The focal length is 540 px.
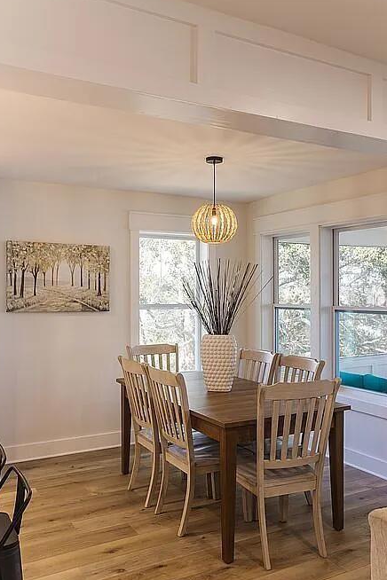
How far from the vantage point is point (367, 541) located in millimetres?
3090

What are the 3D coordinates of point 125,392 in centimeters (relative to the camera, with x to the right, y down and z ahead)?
(-55, 83, 434)

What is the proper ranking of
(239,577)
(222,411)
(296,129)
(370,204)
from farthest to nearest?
(370,204), (222,411), (239,577), (296,129)

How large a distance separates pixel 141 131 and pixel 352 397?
2833mm

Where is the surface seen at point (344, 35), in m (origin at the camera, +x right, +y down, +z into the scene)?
(0.58, -0.97, 2.04)

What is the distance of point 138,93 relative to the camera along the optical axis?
69.3 inches

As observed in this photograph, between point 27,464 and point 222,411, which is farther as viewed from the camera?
point 27,464

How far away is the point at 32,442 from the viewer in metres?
4.75

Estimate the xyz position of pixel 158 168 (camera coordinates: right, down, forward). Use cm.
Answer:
(-28, -96, 425)

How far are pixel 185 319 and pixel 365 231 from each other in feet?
6.79

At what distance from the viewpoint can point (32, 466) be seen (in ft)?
14.8

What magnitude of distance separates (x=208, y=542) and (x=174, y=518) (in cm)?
40

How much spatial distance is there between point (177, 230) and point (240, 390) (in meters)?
2.13

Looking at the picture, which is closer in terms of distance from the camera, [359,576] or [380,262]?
[359,576]

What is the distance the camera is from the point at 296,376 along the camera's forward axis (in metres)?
4.22

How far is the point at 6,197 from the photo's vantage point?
468 cm

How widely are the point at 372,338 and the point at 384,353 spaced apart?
177mm

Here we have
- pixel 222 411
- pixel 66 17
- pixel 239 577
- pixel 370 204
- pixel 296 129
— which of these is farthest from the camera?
pixel 370 204

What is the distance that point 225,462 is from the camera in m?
2.87

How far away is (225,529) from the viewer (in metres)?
2.86

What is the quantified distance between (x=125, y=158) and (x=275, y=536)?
9.03 ft

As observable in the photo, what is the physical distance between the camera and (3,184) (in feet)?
15.3
